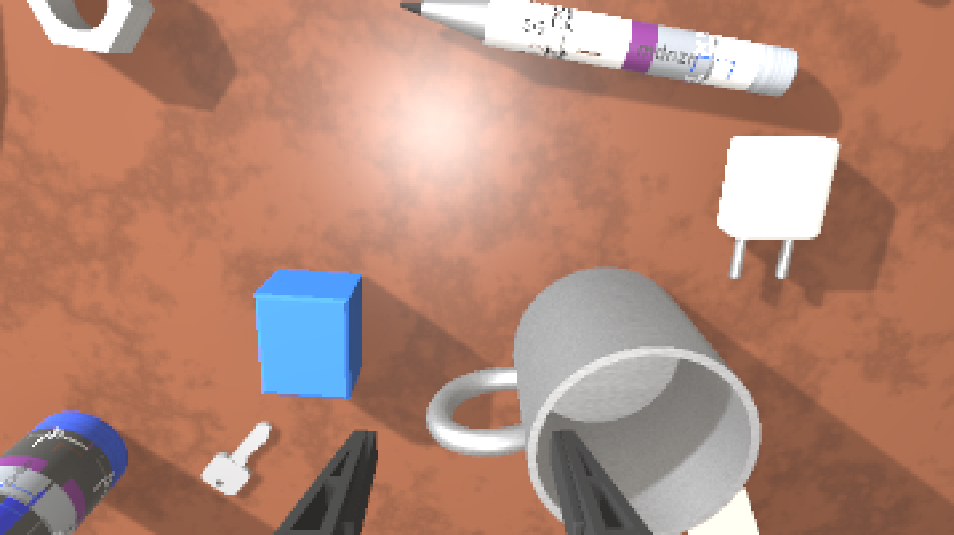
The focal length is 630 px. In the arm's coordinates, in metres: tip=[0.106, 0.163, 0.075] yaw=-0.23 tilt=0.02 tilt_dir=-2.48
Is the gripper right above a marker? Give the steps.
Marker: at (616, 43)
Where the gripper would land: (469, 275)
Offset right in the picture ~ 0.050 m
Offset up in the picture ~ 0.089 m
Picture right, in the arm's axes = (cos(yaw), sin(yaw)) = (cos(-0.23), sin(-0.23)) = (0.974, -0.228)
Picture up, in the arm's axes = (-sin(yaw), cos(yaw)) = (0.228, 0.974)
Move = offset right * picture right + offset up * picture up = 0.050 * (0.974, -0.228) + 0.089 * (0.228, 0.974) = (0.069, 0.075) m
New position = tip + move = (0.106, 0.163) + (0.069, 0.075) = (0.175, 0.238) m
Distance to move = sqrt(0.069**2 + 0.075**2) = 0.102 m
Lined up (within 0.02 m)? 0.102 >= 0.02, so no
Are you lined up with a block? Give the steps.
Block: at (310, 334)
Where the gripper would land: (469, 275)
Offset right in the picture ~ -0.061 m
Offset up in the picture ~ -0.014 m
Picture right, in the arm's axes = (cos(yaw), sin(yaw)) = (cos(-0.23), sin(-0.23)) = (0.974, -0.228)
Picture up, in the arm's axes = (-sin(yaw), cos(yaw)) = (0.228, 0.974)
Move = offset right * picture right + offset up * picture up = -0.061 * (0.974, -0.228) + (-0.014) * (0.228, 0.974) = (-0.063, 0.000) m
New position = tip + move = (0.106, 0.163) + (-0.063, 0.000) = (0.043, 0.163) m
Distance to move = sqrt((-0.063)**2 + 0.000**2) = 0.063 m
Lined up (within 0.02 m)? 0.063 >= 0.02, so no
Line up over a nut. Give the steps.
Nut: at (59, 3)
Where the gripper would land: (469, 275)
Offset right in the picture ~ -0.143 m
Offset up in the picture ~ 0.099 m
Picture right, in the arm's axes = (cos(yaw), sin(yaw)) = (cos(-0.23), sin(-0.23)) = (0.974, -0.228)
Picture up, in the arm's axes = (-sin(yaw), cos(yaw)) = (0.228, 0.974)
Move = offset right * picture right + offset up * picture up = -0.143 * (0.974, -0.228) + 0.099 * (0.228, 0.974) = (-0.117, 0.129) m
New position = tip + move = (0.106, 0.163) + (-0.117, 0.129) = (-0.011, 0.292) m
Distance to move = sqrt((-0.117)**2 + 0.129**2) = 0.174 m
Lined up before the move (within 0.02 m)? 0.174 >= 0.02, so no
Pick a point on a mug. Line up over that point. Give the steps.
Mug: at (619, 408)
Where the gripper would land: (469, 275)
Offset right in the picture ~ 0.070 m
Offset up in the picture ~ -0.064 m
Picture right, in the arm's axes = (cos(yaw), sin(yaw)) = (cos(-0.23), sin(-0.23)) = (0.974, -0.228)
Picture up, in the arm's axes = (-sin(yaw), cos(yaw)) = (0.228, 0.974)
Move = offset right * picture right + offset up * picture up = 0.070 * (0.974, -0.228) + (-0.064) * (0.228, 0.974) = (0.054, -0.078) m
New position = tip + move = (0.106, 0.163) + (0.054, -0.078) = (0.160, 0.085) m
Distance to move = sqrt(0.054**2 + (-0.078)**2) = 0.095 m
Lined up before the move (within 0.02 m)? 0.095 >= 0.02, so no
